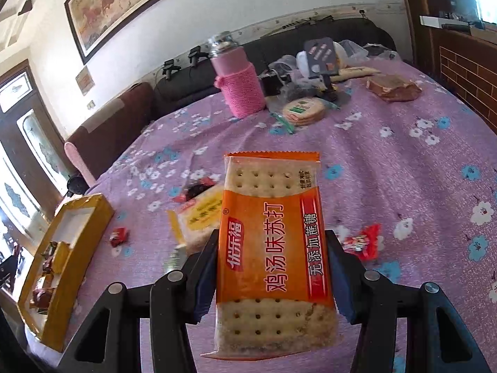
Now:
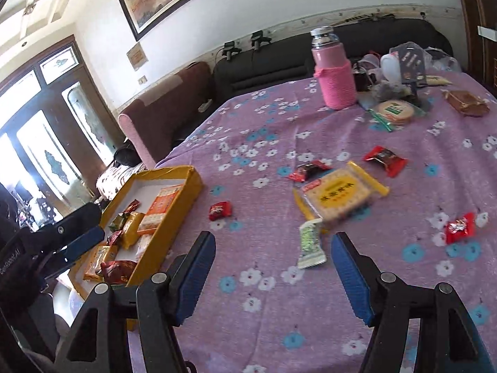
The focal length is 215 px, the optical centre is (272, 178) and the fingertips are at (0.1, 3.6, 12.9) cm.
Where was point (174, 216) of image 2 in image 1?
[84, 244]
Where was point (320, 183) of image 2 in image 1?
[195, 203]
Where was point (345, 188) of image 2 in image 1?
[216, 207]
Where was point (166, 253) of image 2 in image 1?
[81, 280]
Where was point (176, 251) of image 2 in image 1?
[89, 278]
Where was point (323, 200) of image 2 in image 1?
[191, 222]
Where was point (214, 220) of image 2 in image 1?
[115, 247]
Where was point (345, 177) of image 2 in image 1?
[219, 194]
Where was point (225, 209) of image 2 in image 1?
[121, 235]
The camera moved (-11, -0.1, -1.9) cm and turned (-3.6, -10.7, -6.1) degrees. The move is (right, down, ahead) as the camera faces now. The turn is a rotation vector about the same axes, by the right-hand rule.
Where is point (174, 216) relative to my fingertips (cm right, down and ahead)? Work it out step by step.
Match in image 1: (84, 244)
Lens distortion: too large to triangulate
Depth by eye ≈ 31.9 cm
Right of the camera ≈ -15.7 cm
Down from the camera ≈ 6.1 cm
From the fingertips = (right, down, depth) - fingertips = (-15.7, 6.1, 31.9) - (0.1, 3.6, 12.9) = (-15.8, 2.5, 19.0) cm
Would the fingertips close on that exact spot? no
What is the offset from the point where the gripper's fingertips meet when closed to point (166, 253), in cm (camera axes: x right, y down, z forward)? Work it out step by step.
Match in image 1: (81, 280)
Lens distortion: too large to triangulate
Depth by eye ≈ 29.3 cm
Right of the camera ≈ -16.5 cm
Down from the camera ≈ 11.6 cm
From the fingertips = (right, down, depth) - fingertips = (-16.5, 11.6, 29.3) - (0.1, 3.6, 12.9) = (-16.6, 8.0, 16.4) cm
Would the fingertips close on that exact spot? no
